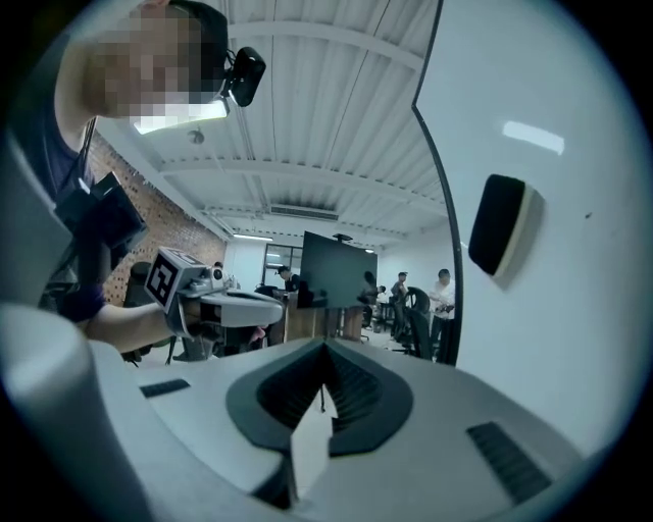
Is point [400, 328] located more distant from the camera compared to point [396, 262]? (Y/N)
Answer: N
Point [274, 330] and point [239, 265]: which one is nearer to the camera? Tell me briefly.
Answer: That's point [274, 330].
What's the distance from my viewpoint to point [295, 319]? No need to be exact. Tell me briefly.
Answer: Roughly 1.9 m from the viewpoint.
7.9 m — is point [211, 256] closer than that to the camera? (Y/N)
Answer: Y
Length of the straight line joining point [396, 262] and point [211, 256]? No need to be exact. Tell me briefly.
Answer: Best guess: 5.6 m.
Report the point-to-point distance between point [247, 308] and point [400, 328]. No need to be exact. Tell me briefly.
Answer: About 2.9 m.
